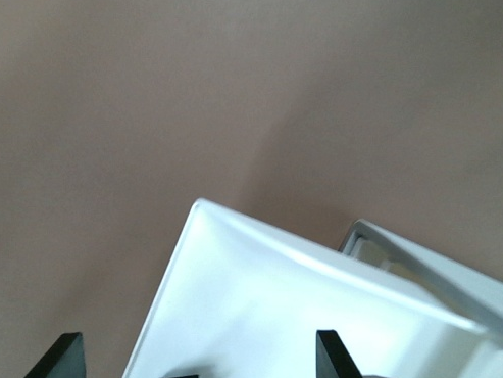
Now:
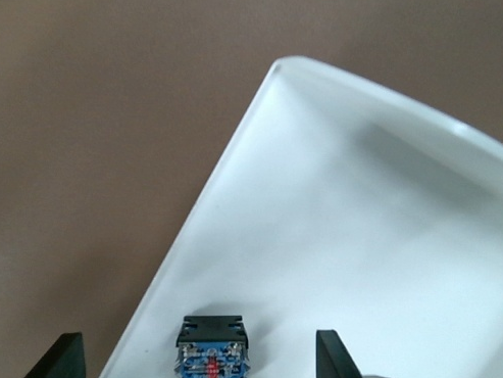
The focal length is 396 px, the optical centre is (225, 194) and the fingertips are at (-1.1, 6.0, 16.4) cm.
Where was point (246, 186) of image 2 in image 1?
[189, 286]
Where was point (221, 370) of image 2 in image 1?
out of view
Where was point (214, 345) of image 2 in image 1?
out of view
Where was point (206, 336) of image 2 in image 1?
out of view
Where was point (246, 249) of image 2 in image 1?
[196, 328]
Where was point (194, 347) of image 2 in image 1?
out of view
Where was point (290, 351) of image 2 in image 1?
out of view
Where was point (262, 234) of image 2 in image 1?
[207, 316]
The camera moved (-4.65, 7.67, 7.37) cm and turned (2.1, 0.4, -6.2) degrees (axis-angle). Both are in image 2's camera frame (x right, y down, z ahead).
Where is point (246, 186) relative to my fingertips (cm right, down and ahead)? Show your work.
Same point in image 1: (189, 286)
Lens distortion: small
Corrected for the turn = (189, 286) rotated by (-2.1, -0.4, 6.2) degrees = (175, 297)
Shift in y = 297 - 186 = 111 px
Pixels from centre = 297 - 194 = 103 px
Depth = (focal length * move down - pixels from centre * move ahead) / shift = (396 * 7.67 - 103 * 7.37) / 111 = (3037.32 - 759.11) / 111 = 2278.21 / 111 = 20.5 cm
Right of the camera = (x - centre x) * depth / focal length = (246 - 225) * 20.5 / 396 = 1.1 cm
Down from the camera = (y - centre y) * depth / focal length = (186 - 194) * 20.5 / 396 = -0.4 cm
From the fingertips = (right, down, depth) - fingertips = (1.1, -0.4, 20.5) - (-1.1, 6.0, 16.4) = (2.2, -6.4, 4.1) cm
Between the fingers? no
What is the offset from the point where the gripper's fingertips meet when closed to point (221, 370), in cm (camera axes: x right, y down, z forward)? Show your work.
Same point in image 1: out of view, so can't triangulate
Estimated depth ~ 19.9 cm
Right of the camera = (x - centre x) * depth / focal length = (221 - 225) * 19.9 / 396 = -0.2 cm
Down from the camera = (y - centre y) * depth / focal length = (370 - 194) * 19.9 / 396 = 8.8 cm
From the fingertips = (right, down, depth) - fingertips = (-0.2, 8.8, 19.9) - (-1.1, 6.0, 16.4) = (0.9, 2.8, 3.5) cm
Between the fingers? no
